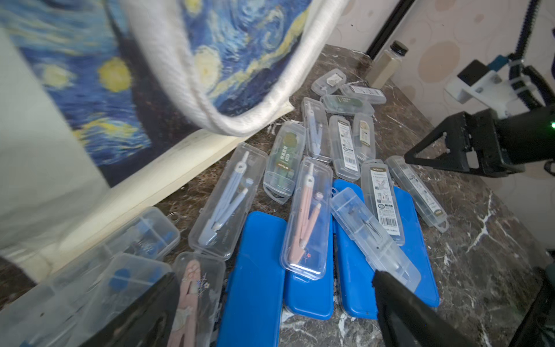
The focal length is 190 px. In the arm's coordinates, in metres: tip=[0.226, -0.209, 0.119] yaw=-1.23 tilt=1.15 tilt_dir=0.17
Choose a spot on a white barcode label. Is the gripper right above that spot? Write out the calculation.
White barcode label: at (349, 159)
Spot straight below the gripper: (237, 302)
Error right in the picture ≈ 0.165 m
Error up in the picture ≈ 0.192 m
Picture right, in the arm's axes = (cos(yaw), sin(yaw)) = (cos(-1.23), sin(-1.23)) = (0.334, -0.942)
Picture up, in the arm's axes = (-sin(yaw), cos(yaw)) = (0.942, 0.334)
Move = error right · picture right + error up · picture up = 0.165 · (0.334, -0.942) + 0.192 · (0.942, 0.334) = (0.236, -0.091) m
Goal = tip + move = (0.226, -0.209) + (0.236, -0.091) = (0.462, -0.300) m
Distance to move = √(0.236² + (-0.091)²) = 0.253 m
Lined up (within 0.02 m)? 0.253 ≥ 0.02, so no
